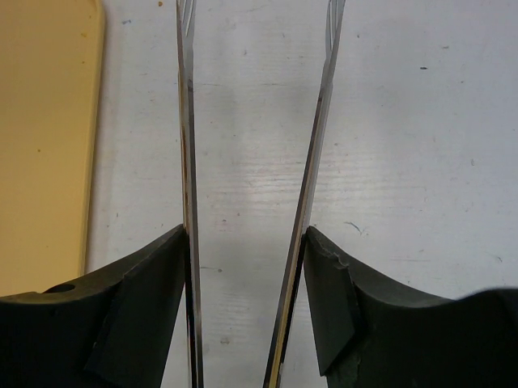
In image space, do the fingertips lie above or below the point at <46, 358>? Above.
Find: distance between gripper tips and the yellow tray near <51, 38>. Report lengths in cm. 23.0 centimetres.
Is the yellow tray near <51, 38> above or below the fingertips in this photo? Above.
